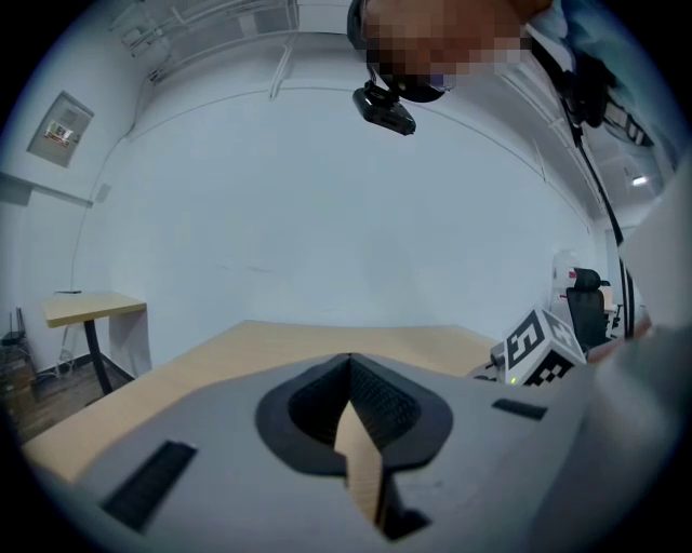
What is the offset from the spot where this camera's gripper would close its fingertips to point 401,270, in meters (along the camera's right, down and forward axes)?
(0.228, -0.080, 0.576)

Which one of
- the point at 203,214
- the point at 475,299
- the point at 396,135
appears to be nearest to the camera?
the point at 203,214

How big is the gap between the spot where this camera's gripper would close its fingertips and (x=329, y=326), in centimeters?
57.1

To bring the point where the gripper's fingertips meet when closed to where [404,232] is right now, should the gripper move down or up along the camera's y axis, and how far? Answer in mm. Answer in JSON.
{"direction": "up", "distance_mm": 247}

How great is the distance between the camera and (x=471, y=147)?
0.716 m

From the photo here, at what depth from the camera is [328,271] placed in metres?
0.655

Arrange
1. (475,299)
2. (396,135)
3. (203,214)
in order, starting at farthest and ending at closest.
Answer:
1. (475,299)
2. (396,135)
3. (203,214)

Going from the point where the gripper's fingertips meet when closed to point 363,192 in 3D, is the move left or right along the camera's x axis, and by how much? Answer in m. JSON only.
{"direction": "right", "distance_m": 0.064}

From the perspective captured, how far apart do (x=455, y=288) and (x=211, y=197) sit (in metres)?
1.239

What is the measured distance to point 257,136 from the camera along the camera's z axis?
1.907 ft

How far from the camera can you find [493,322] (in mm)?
762

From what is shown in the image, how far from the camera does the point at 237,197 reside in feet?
1.946

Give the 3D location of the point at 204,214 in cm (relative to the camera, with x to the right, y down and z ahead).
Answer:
(-64.4, -28.3, 57.6)

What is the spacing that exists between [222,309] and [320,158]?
2.611 ft

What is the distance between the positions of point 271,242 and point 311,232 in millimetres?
169

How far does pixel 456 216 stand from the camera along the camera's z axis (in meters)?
0.710

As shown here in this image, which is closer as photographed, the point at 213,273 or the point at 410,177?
the point at 213,273

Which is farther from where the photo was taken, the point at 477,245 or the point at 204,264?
the point at 477,245

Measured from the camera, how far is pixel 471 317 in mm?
739

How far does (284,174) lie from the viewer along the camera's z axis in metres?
0.613

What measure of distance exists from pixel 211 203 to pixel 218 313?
0.499 metres

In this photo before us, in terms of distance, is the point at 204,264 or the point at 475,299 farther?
the point at 475,299

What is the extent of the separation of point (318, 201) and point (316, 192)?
4.1 centimetres

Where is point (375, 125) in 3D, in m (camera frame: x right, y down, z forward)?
(0.144, -0.764, 0.644)

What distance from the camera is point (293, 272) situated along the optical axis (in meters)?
0.640

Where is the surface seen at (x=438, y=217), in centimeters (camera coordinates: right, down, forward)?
(43.6, -28.3, 69.8)

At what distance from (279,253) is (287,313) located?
251mm
